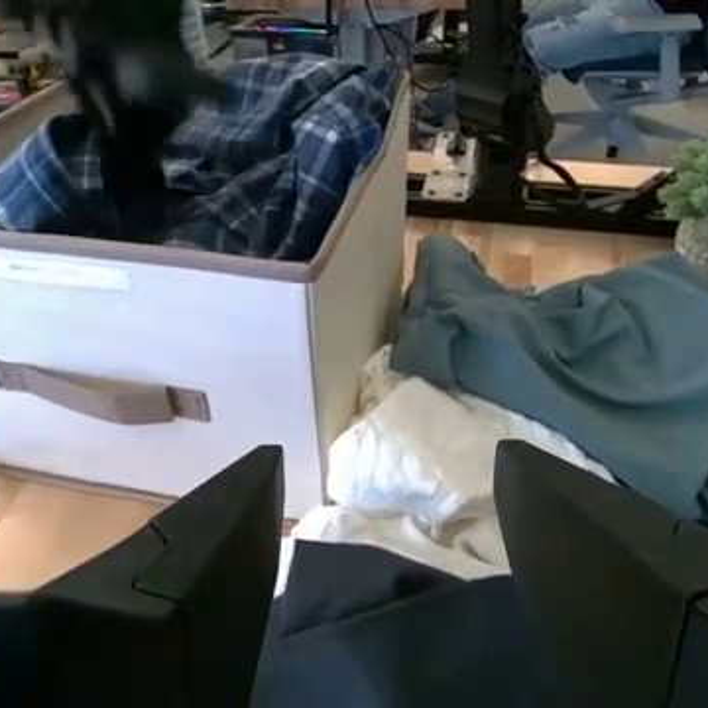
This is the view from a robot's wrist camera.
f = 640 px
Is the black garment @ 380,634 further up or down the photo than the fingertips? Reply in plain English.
The black garment @ 380,634 is further down in the photo.
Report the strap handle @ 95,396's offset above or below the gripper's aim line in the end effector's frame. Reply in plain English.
The gripper's vertical error to the strap handle @ 95,396, expressed in its own frame, is 9.2 centimetres down.
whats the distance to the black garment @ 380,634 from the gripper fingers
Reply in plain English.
From the fingertips, the distance to the black garment @ 380,634 comes to 20.5 centimetres.
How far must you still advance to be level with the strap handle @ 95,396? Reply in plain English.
In the gripper's forward direction, the gap from the tips to the strap handle @ 95,396 measures 24.7 centimetres.
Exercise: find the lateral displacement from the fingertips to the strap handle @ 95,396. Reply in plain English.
The left/right displacement of the strap handle @ 95,396 relative to the tool tip is 14.6 centimetres left.
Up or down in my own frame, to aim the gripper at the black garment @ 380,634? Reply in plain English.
For pointing at the black garment @ 380,634, the required vertical shift in the tool frame is down.
